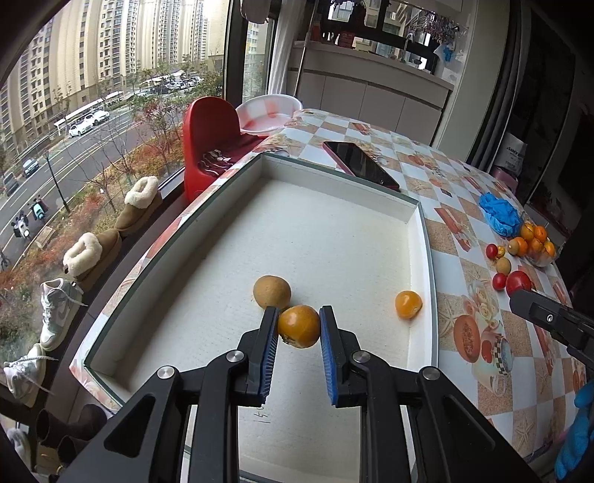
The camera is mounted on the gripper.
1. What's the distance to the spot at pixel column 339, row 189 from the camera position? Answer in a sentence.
The camera sees the spot at pixel column 339, row 189 at a depth of 273 mm.
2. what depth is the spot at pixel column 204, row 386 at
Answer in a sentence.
From where the picture was taken, the spot at pixel column 204, row 386 is about 61 mm away.
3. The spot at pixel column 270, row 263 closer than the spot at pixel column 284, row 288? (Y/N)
N.
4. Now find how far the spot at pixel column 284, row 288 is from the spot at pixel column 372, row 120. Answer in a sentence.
The 3D distance between the spot at pixel column 372, row 120 and the spot at pixel column 284, row 288 comes to 1669 mm.
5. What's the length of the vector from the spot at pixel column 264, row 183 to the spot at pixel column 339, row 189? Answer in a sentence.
The actual distance between the spot at pixel column 264, row 183 and the spot at pixel column 339, row 189 is close to 94 mm.
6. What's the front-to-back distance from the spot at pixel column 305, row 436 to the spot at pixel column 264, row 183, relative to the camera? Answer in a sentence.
The spot at pixel column 264, row 183 sits deeper in the scene than the spot at pixel column 305, row 436, by 169 mm.
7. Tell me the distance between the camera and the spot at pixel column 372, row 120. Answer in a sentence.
Relative to the camera, the spot at pixel column 372, row 120 sits at a depth of 1387 mm.
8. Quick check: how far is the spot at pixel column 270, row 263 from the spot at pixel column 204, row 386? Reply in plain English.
Straight-line distance, the spot at pixel column 270, row 263 to the spot at pixel column 204, row 386: 139 mm.
